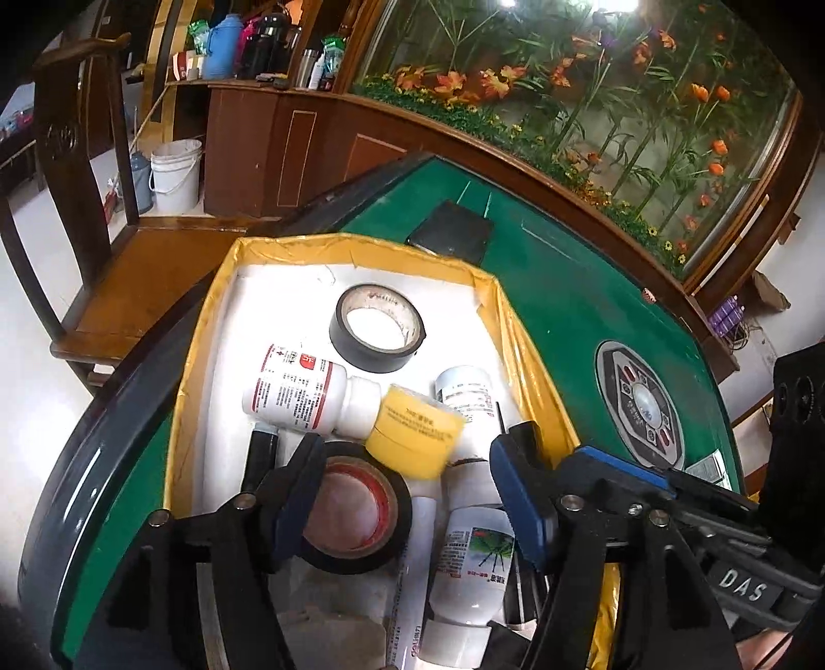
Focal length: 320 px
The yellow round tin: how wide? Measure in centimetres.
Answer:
4
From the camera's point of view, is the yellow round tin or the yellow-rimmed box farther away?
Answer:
yellow-rimmed box
